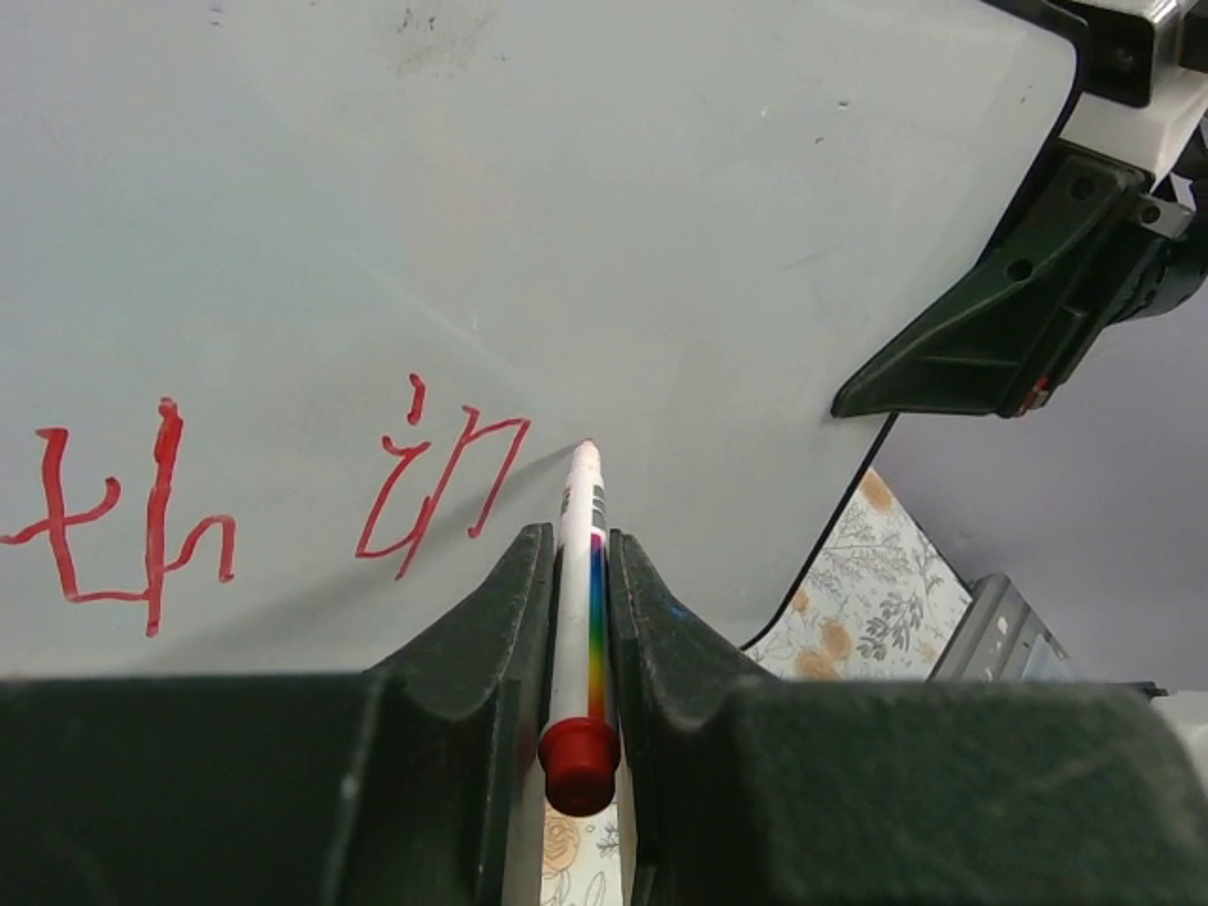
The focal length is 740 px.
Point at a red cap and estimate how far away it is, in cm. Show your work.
Location: (580, 750)
Opposite edges: (578, 718), (578, 816)
Size in pixels = 816 - 718 = 98 px
True size ~ 1.1 cm
Depth = focal length * true size / size in pixels = 740 * 1.1 / 98 = 8.3 cm
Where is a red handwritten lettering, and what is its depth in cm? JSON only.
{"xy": [57, 523], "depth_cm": 14.7}
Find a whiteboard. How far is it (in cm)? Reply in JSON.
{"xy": [350, 255], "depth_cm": 14.7}
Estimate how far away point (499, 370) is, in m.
0.19
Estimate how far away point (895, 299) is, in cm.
26.5
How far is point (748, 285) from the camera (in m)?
0.22
